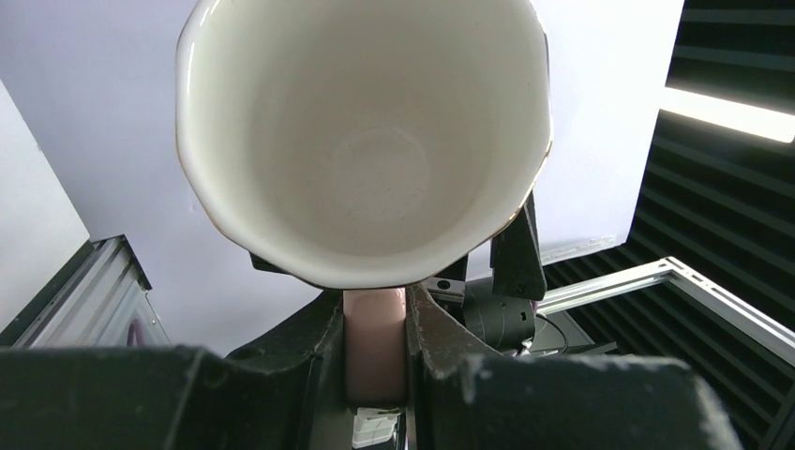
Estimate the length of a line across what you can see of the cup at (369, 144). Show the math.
Real size ~ 8.0 cm
Endpoints: (178, 144), (549, 144)
Apparent size = 549 - 178 = 371 px
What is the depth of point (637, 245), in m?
2.463
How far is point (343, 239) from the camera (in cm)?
11.8
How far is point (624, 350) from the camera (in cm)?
282.7
